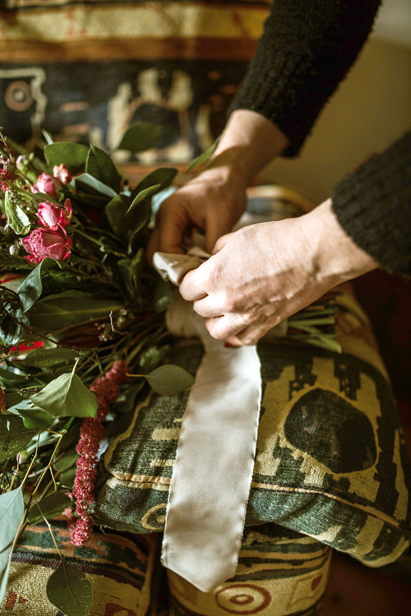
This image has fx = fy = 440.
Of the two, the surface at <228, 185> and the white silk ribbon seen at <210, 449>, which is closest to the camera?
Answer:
white silk ribbon seen at <210, 449>
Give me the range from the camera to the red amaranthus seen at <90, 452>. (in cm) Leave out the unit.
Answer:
34.9
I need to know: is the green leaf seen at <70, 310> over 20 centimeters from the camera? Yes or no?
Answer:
Yes
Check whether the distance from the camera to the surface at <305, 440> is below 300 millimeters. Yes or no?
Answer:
No
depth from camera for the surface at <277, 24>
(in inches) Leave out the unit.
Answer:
18.4
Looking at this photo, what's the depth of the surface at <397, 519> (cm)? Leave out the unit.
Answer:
36.7
